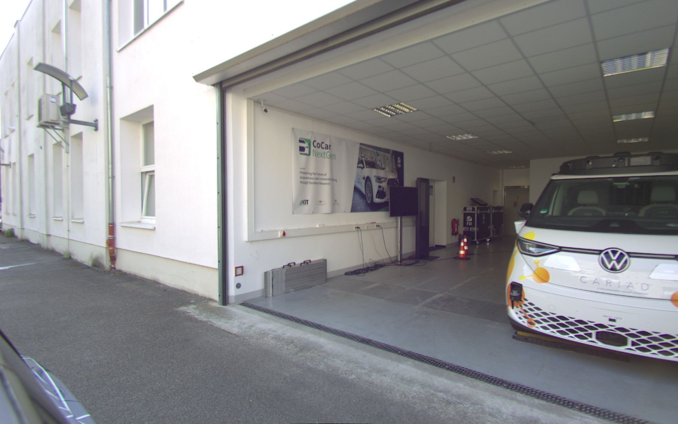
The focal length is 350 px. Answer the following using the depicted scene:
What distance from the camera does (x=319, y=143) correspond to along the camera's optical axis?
6645mm

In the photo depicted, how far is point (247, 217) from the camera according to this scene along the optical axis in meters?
5.39

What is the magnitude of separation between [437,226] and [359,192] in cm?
485

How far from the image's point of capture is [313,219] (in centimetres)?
654

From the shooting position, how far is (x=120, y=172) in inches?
305

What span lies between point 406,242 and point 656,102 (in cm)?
542

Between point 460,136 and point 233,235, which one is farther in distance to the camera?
point 460,136

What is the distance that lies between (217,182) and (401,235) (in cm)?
487

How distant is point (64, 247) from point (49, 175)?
8.76 feet

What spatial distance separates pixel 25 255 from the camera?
425 inches

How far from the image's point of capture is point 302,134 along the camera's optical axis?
6286 mm

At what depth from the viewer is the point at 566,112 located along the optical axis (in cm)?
613

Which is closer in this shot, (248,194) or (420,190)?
(248,194)

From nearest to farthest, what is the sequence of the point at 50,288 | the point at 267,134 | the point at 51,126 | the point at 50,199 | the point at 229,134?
1. the point at 229,134
2. the point at 267,134
3. the point at 50,288
4. the point at 51,126
5. the point at 50,199

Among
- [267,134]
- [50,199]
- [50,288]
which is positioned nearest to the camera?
[267,134]

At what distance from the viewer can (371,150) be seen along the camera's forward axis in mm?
7940

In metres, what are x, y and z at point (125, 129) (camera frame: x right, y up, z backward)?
(-4.60, 1.75, -7.78)

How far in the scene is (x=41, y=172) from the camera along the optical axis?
11722mm

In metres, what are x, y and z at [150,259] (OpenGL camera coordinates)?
(-3.55, -0.92, -6.84)

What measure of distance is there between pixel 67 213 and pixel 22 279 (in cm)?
301

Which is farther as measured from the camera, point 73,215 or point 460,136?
point 73,215

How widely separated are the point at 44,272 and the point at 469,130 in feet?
33.5

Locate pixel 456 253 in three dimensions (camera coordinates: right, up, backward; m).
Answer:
(3.68, -1.25, -10.53)
